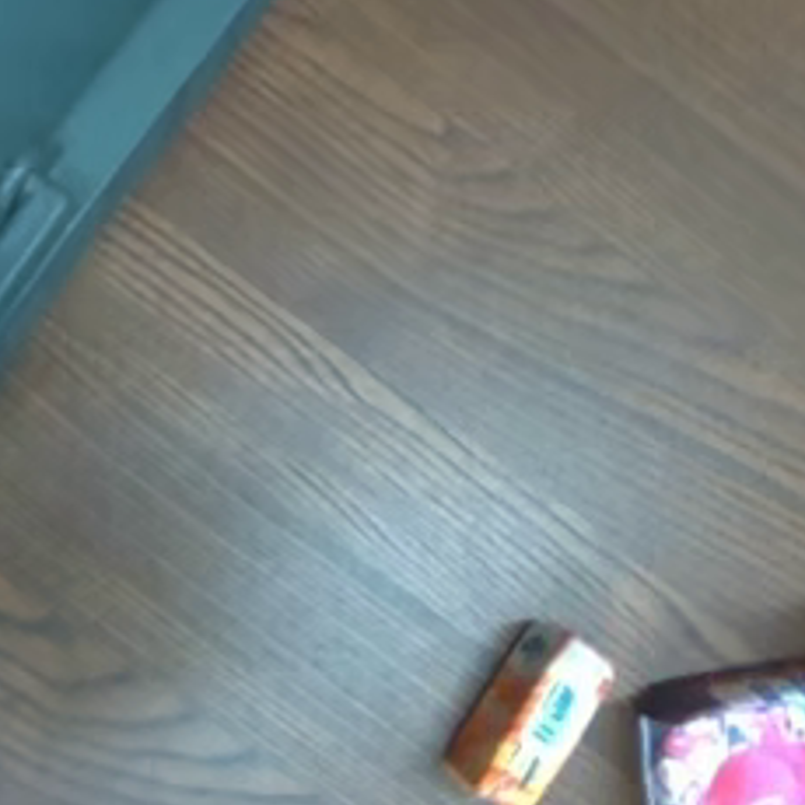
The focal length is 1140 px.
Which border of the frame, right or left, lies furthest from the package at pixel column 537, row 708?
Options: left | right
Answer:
left
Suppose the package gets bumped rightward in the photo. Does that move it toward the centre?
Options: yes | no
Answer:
no
